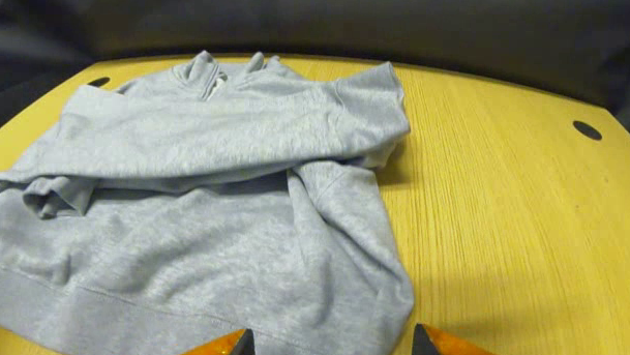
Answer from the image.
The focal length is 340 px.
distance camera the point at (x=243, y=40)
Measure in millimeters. ~533 millimeters
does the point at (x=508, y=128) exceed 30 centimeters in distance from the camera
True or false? true
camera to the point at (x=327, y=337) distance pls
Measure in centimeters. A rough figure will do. ~17 centimeters
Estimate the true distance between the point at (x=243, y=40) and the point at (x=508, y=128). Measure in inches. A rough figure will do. ~18 inches
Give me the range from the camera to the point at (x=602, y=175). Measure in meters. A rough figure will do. ~0.31 meters
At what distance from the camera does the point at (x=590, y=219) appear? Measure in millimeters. ~251 millimeters
